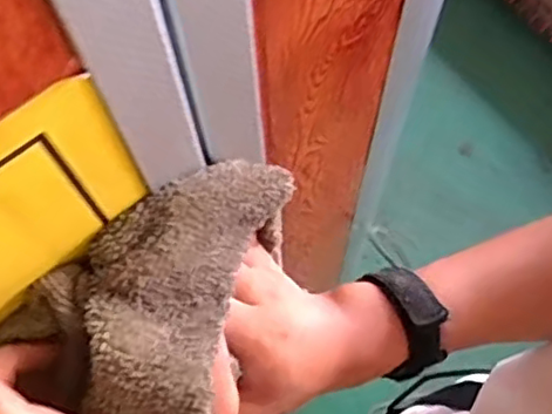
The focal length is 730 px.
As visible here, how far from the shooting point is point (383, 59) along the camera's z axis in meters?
0.346

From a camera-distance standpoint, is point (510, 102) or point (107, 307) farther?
point (510, 102)

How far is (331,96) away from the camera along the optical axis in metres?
0.338

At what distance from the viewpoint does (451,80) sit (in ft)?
5.064

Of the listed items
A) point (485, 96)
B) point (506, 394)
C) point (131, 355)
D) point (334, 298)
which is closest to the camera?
point (131, 355)

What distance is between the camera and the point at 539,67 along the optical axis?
61.65 inches

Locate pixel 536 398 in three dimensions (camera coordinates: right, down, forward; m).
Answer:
(0.156, 0.115, 0.426)

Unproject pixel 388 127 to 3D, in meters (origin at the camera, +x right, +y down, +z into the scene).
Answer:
(0.243, -0.172, 1.561)

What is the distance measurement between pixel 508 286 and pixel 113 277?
0.239 meters

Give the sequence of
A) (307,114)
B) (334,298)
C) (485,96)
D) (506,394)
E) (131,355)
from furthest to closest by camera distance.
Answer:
(485,96) > (506,394) > (334,298) > (307,114) > (131,355)

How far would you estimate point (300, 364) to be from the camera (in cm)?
34.8

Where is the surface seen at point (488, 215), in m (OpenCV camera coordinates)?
(0.465, 0.018, 1.571)

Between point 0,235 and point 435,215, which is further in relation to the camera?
point 435,215

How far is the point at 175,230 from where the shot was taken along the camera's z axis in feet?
0.892

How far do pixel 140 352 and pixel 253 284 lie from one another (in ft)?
0.276

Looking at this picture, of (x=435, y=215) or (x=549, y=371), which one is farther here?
(x=435, y=215)

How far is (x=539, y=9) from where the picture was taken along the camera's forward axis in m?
1.632

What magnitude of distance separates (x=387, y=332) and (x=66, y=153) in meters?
0.220

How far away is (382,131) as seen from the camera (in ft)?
5.119

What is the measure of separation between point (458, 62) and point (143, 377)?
55.35 inches

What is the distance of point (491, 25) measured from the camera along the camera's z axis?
1.575 metres

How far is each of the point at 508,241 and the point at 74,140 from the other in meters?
0.282

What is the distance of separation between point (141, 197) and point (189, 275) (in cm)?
3.5
